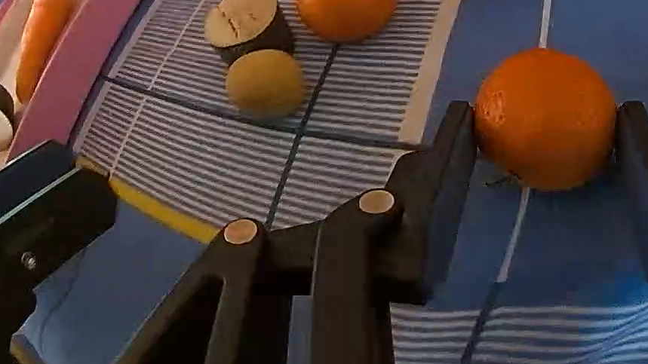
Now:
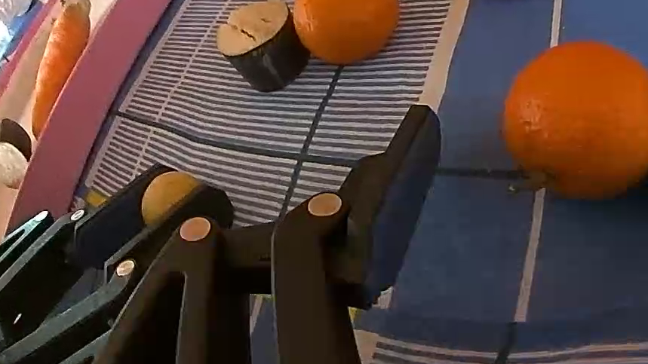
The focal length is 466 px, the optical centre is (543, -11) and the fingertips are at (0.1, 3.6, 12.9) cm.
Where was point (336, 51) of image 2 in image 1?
[336, 31]
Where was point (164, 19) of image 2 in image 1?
out of view
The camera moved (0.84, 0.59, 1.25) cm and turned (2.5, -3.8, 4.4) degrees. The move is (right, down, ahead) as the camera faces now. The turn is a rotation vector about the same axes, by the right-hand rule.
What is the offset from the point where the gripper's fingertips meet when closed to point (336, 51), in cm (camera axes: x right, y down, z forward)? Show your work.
In image 1: (336, 31)
Lens distortion: large, but it mostly cancels out here
With the camera's turn undone = (336, 31) rotated by (-2.5, 3.8, -4.4) degrees = (375, 64)
Parallax in x = 375 - 336 = 39 px
Pixels from centre = 375 - 543 = -168 px
Depth = (focal length × move right - pixels from centre × move ahead) / parallax = (466 × 0.84 - (-168) × 1.25) / 39 = (391.44 - (-210)) / 39 = 601.44 / 39 = 15.4 cm
Right of the camera ≈ -7.4 cm
Down from the camera ≈ 2.2 cm
From the fingertips = (right, down, depth) - fingertips = (-7.4, 2.2, 15.4) - (0.1, 3.6, 12.9) = (-7.5, -1.4, 2.5) cm
Would the fingertips close on that exact spot? no
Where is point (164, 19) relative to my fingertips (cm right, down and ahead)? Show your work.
In image 1: out of view, so can't triangulate
Estimated depth ≈ 19.7 cm
Right of the camera ≈ -21.3 cm
Down from the camera ≈ 1.7 cm
From the fingertips = (right, down, depth) - fingertips = (-21.3, 1.7, 19.7) - (0.1, 3.6, 12.9) = (-21.4, -1.9, 6.8) cm
Would the fingertips close on that exact spot? no
